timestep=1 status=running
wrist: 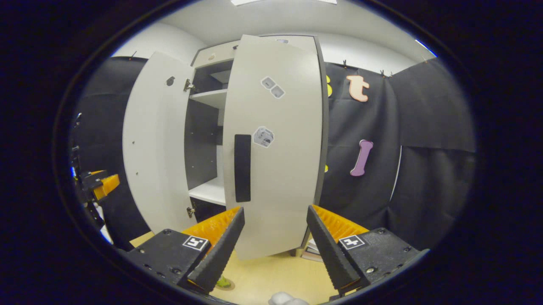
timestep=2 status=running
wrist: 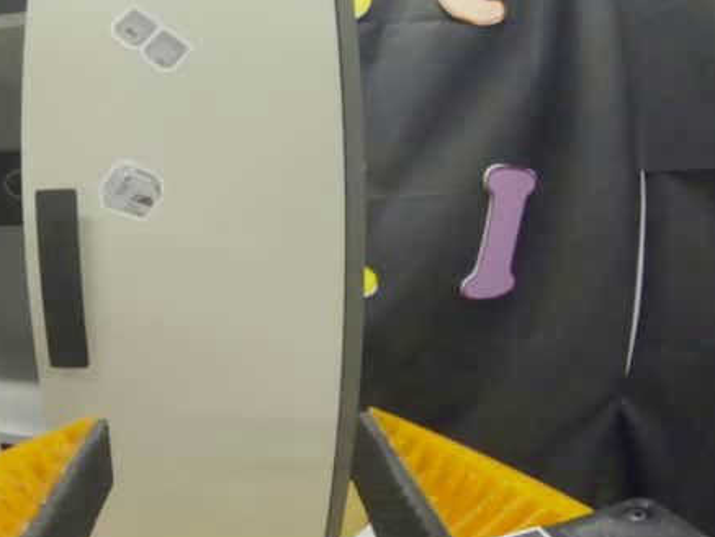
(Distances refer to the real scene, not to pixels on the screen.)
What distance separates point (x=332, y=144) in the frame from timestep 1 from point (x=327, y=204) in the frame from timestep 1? Roughly 510 mm.
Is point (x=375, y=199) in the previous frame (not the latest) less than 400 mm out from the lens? No.
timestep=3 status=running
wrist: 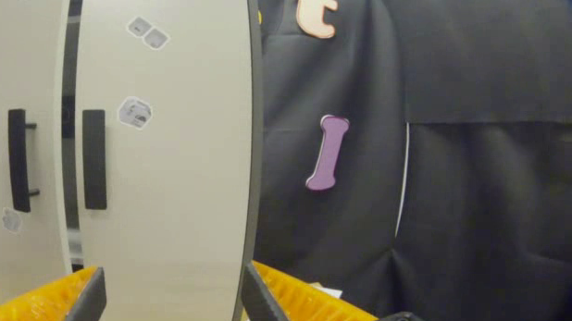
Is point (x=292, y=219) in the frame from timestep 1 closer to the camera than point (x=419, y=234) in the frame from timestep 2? Yes.
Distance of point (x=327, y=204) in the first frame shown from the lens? Roughly 911 mm.
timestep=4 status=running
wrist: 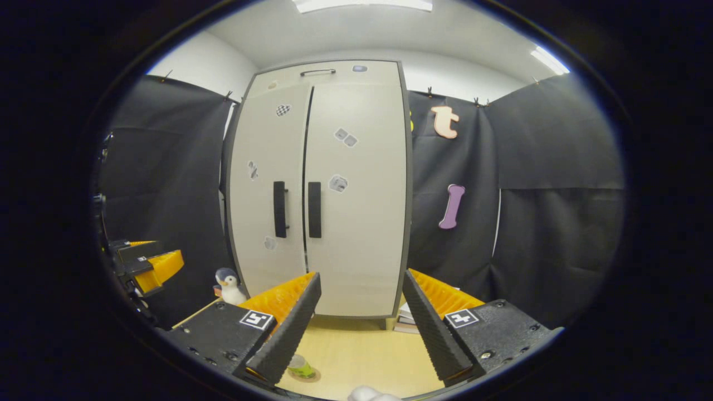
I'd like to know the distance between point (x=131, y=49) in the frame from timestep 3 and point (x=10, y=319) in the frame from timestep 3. Roughly 396 mm.
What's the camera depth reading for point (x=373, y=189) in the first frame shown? Roughly 806 mm.
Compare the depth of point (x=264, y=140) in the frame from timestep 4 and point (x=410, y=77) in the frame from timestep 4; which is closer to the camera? Point (x=264, y=140) in the frame from timestep 4.
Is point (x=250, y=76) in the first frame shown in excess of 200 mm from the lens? Yes.
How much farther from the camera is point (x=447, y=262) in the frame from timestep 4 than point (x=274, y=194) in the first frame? 651 mm.
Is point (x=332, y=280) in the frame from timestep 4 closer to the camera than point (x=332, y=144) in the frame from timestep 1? Yes.
